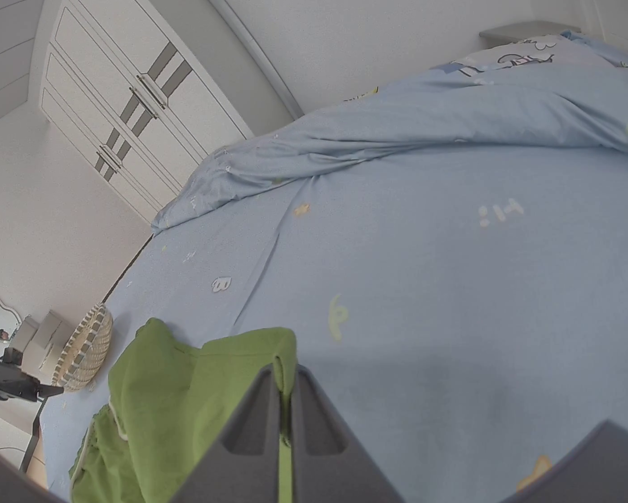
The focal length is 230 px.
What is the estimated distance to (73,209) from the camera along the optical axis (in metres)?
1.380

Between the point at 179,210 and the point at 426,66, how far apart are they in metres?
1.409

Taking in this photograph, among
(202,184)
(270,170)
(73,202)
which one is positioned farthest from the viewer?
(73,202)

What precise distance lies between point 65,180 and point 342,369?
2543mm

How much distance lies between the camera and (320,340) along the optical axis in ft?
0.743

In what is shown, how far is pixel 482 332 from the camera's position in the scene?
15.8cm

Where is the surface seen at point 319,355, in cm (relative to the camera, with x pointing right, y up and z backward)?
(0.7, -10.0, -21.5)

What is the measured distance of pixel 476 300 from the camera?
17.7 cm

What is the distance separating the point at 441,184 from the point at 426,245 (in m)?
0.105

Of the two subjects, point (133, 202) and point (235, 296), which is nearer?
point (235, 296)

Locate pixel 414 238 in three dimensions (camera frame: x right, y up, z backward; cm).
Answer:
(11.3, 1.3, -25.4)

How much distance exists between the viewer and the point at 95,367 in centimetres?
36.2

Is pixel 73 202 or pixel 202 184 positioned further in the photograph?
pixel 73 202

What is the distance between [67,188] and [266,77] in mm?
1954

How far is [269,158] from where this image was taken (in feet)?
1.793

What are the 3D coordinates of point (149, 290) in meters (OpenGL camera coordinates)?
(-0.446, -0.110, -0.533)

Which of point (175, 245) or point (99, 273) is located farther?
point (99, 273)

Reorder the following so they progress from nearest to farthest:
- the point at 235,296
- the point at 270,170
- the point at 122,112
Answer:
the point at 235,296
the point at 270,170
the point at 122,112

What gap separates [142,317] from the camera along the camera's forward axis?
44.4 cm

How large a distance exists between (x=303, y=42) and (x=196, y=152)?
0.881m

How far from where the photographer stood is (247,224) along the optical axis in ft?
1.617

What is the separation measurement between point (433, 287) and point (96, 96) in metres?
1.889

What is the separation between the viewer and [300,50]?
41.29 inches
